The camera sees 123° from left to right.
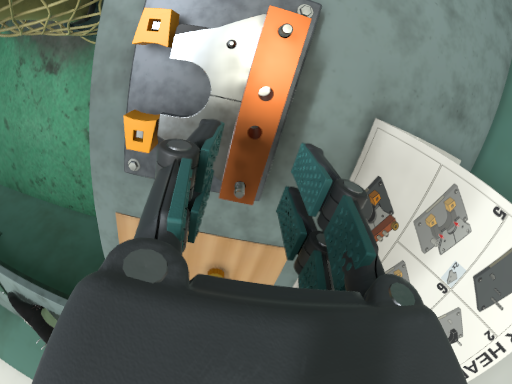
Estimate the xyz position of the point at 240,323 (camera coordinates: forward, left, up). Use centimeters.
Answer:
(3.1, 0.2, -1.9)

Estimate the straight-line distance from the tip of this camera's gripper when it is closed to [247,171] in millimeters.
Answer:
61

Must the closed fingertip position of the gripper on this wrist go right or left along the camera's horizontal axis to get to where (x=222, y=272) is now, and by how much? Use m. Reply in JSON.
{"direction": "left", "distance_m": 0.052}

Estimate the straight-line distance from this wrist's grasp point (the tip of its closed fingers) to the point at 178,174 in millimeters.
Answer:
65

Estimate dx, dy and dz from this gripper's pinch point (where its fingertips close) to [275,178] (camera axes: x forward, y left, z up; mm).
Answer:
(161, -25, 12)

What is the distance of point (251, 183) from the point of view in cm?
19.4

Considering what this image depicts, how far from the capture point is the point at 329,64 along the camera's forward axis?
221 mm

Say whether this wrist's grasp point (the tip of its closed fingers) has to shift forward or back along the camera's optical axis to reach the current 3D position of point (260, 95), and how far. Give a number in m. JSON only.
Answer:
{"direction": "forward", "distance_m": 0.053}

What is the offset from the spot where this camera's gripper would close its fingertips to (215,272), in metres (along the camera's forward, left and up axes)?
(0.223, 0.061, -0.129)

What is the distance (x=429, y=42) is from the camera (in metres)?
0.197

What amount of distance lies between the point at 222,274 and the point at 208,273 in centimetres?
2.2

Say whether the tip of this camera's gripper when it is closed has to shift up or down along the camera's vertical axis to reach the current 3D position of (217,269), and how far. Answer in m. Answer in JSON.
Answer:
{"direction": "down", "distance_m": 0.126}

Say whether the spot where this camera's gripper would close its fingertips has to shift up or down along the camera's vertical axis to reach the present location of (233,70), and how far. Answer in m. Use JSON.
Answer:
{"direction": "up", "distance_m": 0.094}

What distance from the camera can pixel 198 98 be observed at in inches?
8.59

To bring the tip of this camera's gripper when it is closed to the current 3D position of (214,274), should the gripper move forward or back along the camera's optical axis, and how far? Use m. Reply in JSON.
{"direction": "forward", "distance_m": 0.221}

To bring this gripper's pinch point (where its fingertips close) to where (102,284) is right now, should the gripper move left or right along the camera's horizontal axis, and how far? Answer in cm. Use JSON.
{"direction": "left", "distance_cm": 2.2}

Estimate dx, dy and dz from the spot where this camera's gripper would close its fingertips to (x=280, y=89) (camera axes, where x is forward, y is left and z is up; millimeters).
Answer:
(27, -19, 68)

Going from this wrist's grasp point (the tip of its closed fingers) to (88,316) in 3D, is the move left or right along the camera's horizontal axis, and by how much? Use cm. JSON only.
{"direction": "left", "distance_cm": 2.1}
